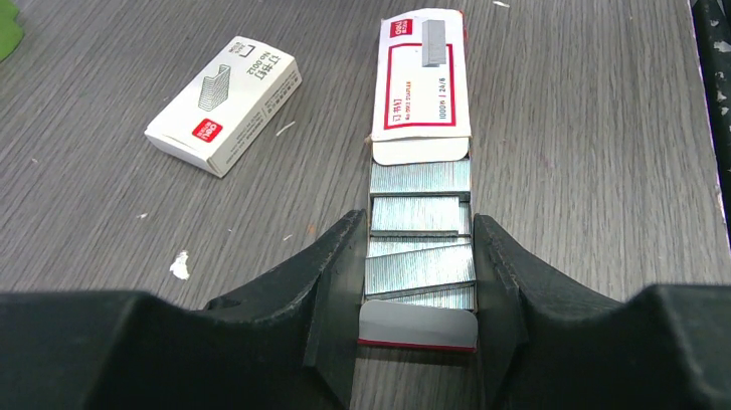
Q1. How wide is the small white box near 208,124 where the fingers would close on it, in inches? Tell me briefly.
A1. The estimated width of the small white box near 208,124 is 1.3 inches.

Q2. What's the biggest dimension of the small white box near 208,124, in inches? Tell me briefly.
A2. The length of the small white box near 208,124 is about 2.2 inches.

